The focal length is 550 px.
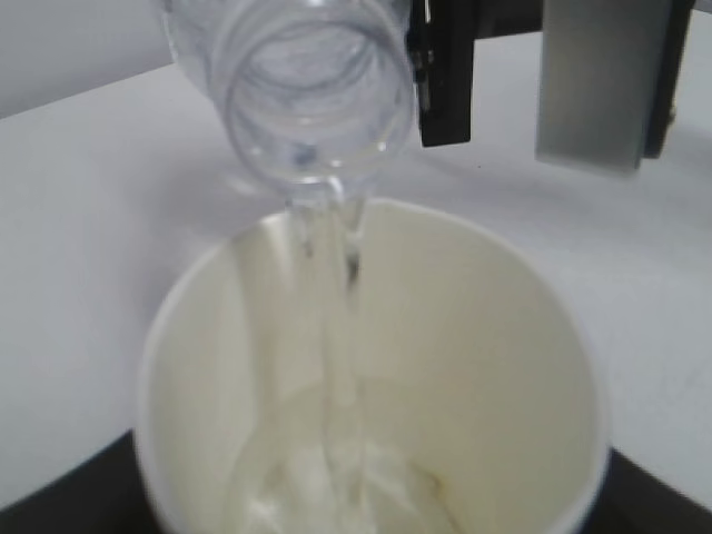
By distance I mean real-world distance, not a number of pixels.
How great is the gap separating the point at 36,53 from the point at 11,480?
295mm

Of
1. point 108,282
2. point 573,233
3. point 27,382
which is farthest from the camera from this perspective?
point 573,233

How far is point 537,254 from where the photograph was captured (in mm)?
262

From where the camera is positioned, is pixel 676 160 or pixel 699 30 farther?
pixel 699 30

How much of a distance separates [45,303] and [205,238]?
7.1 cm

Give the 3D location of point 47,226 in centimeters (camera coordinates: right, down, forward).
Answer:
(-14.9, -1.1, 26.7)

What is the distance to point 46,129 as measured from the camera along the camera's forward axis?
1.103 feet

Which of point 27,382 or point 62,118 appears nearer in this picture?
point 27,382

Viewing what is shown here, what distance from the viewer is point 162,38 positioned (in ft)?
1.389

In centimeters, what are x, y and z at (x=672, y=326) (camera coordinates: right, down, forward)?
(13.1, 3.2, 23.0)

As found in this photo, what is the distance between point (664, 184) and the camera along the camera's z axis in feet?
1.019

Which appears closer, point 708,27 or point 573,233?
point 573,233

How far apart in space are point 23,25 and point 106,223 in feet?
0.574

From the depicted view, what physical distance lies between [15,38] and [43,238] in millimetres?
170

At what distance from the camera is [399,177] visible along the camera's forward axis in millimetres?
309

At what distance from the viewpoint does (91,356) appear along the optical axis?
8.21 inches

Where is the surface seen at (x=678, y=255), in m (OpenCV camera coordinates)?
(0.154, 0.003, 0.264)

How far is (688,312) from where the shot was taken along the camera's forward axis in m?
0.236

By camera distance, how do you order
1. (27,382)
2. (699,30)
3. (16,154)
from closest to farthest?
(27,382) → (16,154) → (699,30)

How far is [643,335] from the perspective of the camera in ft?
0.739

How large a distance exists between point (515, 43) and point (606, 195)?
0.723 feet

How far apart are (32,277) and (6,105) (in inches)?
7.35

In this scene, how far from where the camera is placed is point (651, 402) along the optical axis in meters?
0.201
